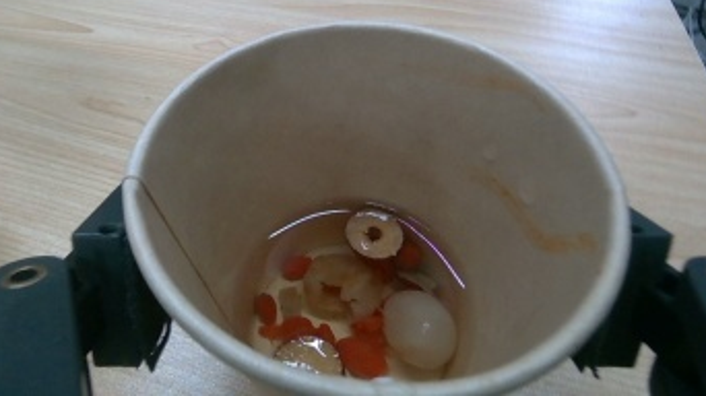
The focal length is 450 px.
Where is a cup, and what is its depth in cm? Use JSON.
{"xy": [448, 126], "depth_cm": 10.2}
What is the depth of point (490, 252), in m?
0.098
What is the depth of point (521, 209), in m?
0.089
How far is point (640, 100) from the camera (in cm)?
20.3
